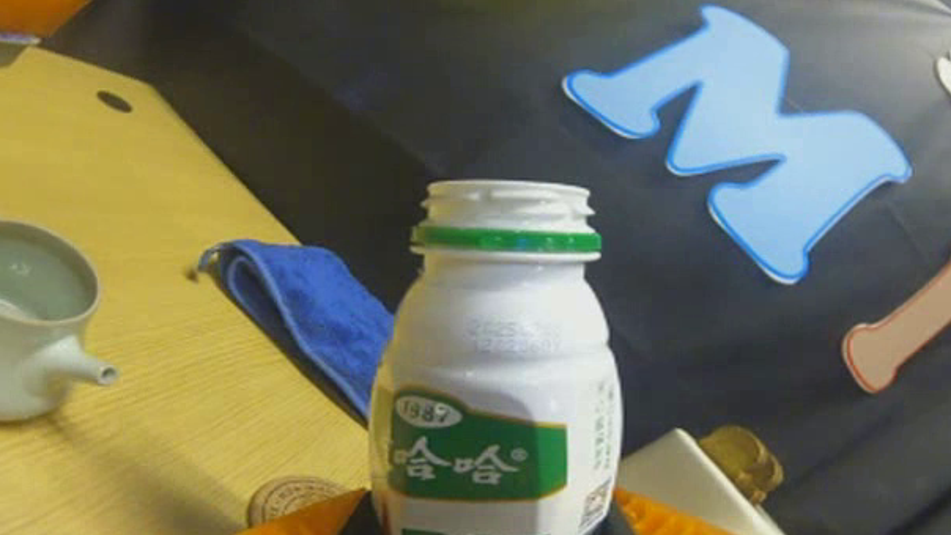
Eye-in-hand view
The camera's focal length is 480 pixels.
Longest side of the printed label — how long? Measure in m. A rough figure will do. about 0.04 m
